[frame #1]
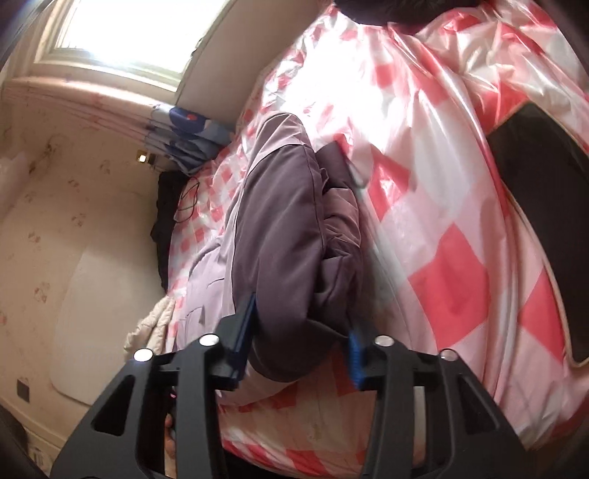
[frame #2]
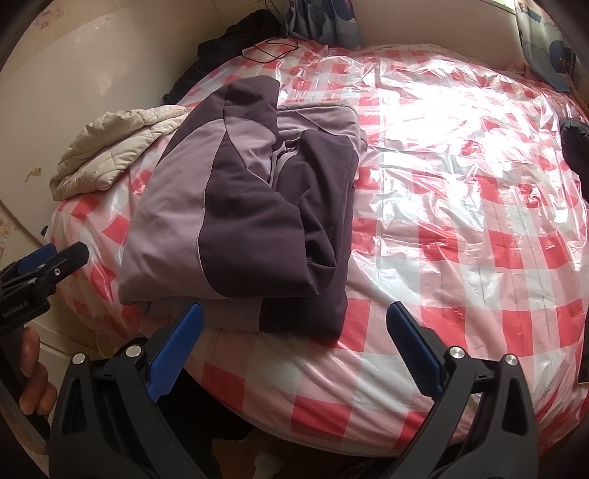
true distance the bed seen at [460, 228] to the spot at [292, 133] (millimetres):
240
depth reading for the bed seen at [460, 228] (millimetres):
226
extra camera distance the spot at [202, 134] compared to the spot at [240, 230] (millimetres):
58
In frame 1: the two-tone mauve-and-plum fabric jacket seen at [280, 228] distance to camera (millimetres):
125
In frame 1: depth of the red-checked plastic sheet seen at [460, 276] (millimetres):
102
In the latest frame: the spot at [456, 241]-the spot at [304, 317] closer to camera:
spot at [304, 317]
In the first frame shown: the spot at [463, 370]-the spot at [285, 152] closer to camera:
spot at [463, 370]
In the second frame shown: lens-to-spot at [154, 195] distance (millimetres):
197
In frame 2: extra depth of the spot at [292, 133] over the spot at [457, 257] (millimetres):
42
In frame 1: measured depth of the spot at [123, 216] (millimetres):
1116
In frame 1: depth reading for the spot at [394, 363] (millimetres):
65
